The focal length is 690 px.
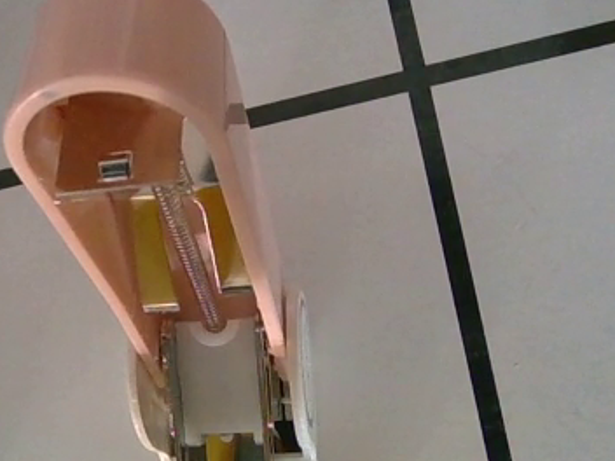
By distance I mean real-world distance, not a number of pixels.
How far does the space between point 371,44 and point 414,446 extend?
0.241ft

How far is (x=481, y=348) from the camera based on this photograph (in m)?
0.125

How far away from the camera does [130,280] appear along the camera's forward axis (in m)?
0.084

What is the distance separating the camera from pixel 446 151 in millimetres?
129

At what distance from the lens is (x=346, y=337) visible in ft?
0.414

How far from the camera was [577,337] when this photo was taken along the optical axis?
0.124 m

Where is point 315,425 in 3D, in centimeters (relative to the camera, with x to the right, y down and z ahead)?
(0.1, 3.5, 12.4)

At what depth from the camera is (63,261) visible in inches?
5.13

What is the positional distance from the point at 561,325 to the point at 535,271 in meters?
0.010

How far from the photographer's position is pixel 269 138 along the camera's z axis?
0.131 meters

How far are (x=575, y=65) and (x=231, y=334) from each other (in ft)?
0.260

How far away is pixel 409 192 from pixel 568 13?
4.2cm

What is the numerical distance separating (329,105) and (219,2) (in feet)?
0.098

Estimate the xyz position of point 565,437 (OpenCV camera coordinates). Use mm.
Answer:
(44, 36, 122)

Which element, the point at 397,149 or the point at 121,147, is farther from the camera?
the point at 397,149

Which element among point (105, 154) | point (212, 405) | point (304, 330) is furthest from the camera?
point (304, 330)

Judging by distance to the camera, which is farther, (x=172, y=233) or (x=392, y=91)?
(x=392, y=91)

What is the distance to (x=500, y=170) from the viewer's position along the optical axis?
0.421 ft

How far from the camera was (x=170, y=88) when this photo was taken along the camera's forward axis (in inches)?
2.30

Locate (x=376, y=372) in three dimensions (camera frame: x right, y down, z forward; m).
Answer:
(0.012, 0.026, 0.125)

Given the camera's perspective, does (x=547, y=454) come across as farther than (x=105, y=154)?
Yes

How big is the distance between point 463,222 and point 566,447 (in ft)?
0.139

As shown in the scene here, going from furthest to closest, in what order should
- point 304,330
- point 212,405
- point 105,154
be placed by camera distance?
point 304,330, point 212,405, point 105,154
